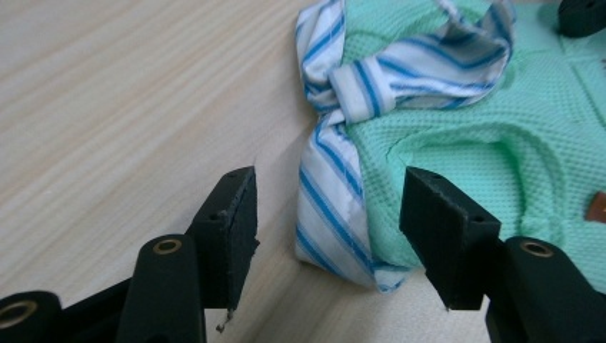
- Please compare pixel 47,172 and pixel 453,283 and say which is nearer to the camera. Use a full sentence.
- Of pixel 47,172 and pixel 453,283, the shallower in depth is pixel 453,283.
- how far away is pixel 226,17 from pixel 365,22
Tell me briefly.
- Straight-line distance, pixel 365,22 to pixel 226,17: 7.4 cm.
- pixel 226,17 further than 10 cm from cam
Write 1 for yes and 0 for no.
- 1
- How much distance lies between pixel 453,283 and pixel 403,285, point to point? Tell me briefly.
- From pixel 453,283 to pixel 403,285 it is 5.1 cm.
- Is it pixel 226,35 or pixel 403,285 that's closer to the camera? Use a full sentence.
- In this photo, of pixel 226,35 and pixel 403,285, the one closer to the camera is pixel 403,285.
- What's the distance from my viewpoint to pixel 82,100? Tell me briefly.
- The distance between the lens and pixel 82,100 is 13.9 cm.
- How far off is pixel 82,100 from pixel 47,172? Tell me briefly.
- The estimated distance from pixel 82,100 to pixel 47,172 is 3.6 cm.
